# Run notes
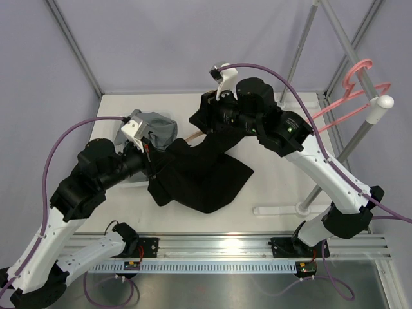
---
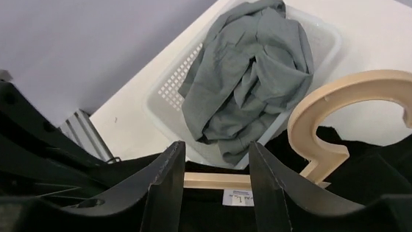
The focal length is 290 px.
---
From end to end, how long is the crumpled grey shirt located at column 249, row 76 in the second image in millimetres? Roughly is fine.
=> 277 millimetres
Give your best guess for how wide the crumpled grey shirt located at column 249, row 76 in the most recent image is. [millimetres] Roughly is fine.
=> 193 millimetres
